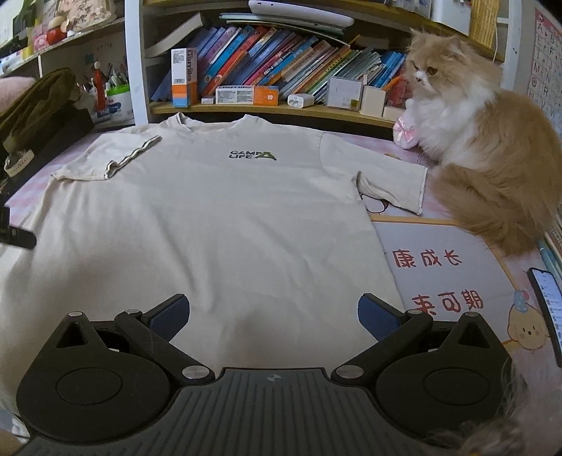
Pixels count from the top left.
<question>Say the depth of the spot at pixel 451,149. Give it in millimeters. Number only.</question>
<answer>340</answer>
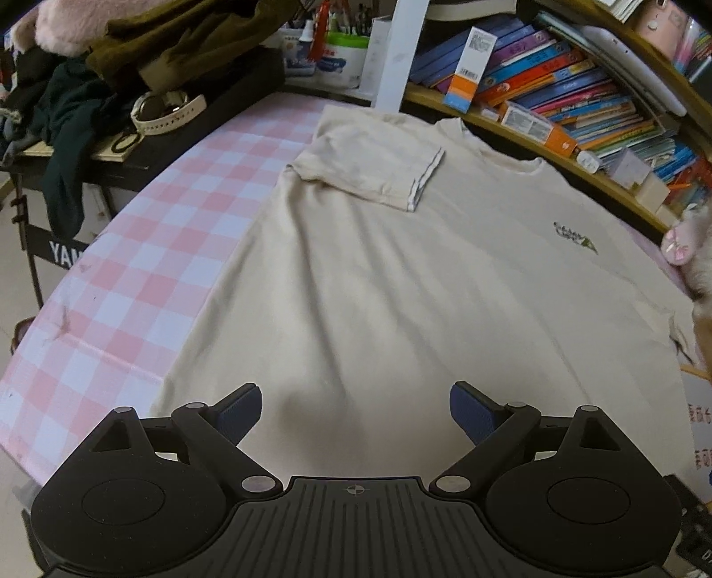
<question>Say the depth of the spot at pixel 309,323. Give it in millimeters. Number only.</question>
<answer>205</answer>
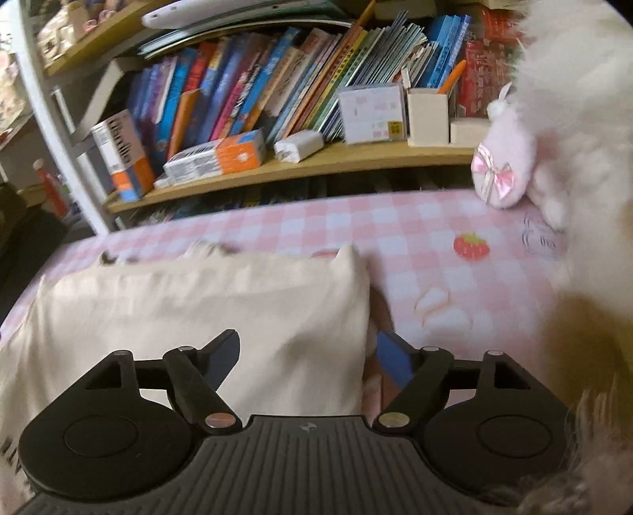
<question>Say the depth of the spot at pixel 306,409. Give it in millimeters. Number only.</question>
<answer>174</answer>
